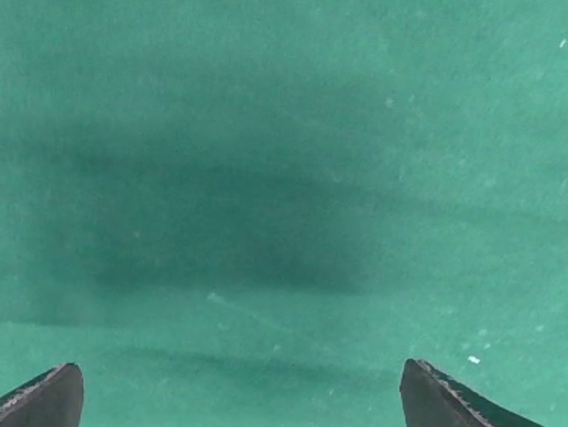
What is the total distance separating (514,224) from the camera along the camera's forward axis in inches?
6.42

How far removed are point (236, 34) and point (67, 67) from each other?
3.8 cm

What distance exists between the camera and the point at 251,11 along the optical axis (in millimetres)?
132

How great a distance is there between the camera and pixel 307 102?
142mm

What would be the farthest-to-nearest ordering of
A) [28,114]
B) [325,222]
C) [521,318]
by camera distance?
[521,318] → [325,222] → [28,114]

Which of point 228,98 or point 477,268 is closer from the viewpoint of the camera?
point 228,98

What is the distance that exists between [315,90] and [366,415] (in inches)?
4.28

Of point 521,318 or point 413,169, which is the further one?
point 521,318

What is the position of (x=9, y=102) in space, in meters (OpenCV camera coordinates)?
(-0.062, -0.025, 0.134)

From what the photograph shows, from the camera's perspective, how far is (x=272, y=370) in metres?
0.178

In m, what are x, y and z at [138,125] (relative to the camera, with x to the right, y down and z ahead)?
(-0.034, -0.020, 0.140)

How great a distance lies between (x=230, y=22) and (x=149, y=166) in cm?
3.9

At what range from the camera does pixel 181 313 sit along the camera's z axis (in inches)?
6.49

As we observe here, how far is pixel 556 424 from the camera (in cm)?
19.9

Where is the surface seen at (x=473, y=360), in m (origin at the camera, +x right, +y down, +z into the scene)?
(0.059, 0.046, 0.183)

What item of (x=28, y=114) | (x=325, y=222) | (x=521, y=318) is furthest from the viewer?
(x=521, y=318)

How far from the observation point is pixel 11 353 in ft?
0.541

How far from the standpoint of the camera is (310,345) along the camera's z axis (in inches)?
6.88

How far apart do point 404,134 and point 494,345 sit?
0.254 ft

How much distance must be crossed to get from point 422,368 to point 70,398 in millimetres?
83

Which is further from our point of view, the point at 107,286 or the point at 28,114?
the point at 107,286

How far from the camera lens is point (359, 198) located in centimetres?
15.5

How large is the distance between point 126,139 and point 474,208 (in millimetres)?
91
